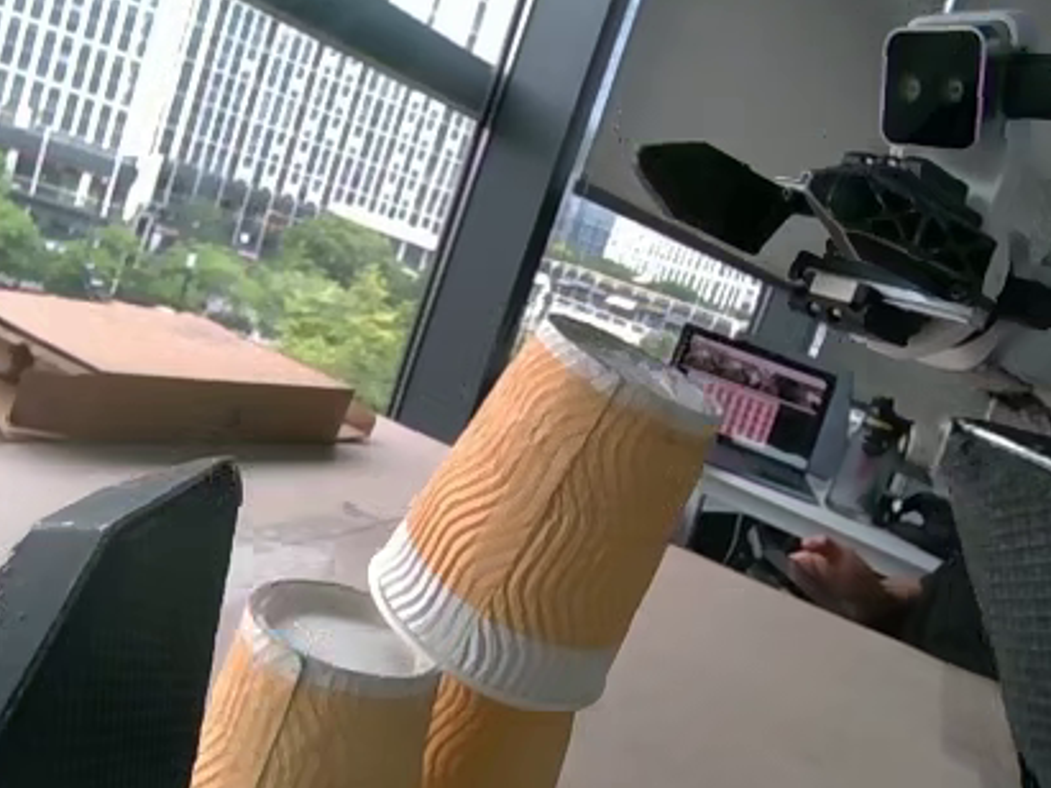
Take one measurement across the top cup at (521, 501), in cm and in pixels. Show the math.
Actual size ≈ 6.5 cm
Edges: (445, 463), (653, 567)
Size in the image = √((653 − 445)² + (567 − 463)²) = 233 px
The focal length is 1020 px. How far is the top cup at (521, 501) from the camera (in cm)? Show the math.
Depth = focal length × actual size / size in the image = 1020 × 6.5 / 233 = 28.5 cm
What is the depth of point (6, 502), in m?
0.463
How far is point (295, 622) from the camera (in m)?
0.262
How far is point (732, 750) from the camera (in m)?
0.476
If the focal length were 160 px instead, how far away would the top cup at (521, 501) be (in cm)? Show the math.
Depth = focal length × actual size / size in the image = 160 × 6.5 / 233 = 4.5 cm
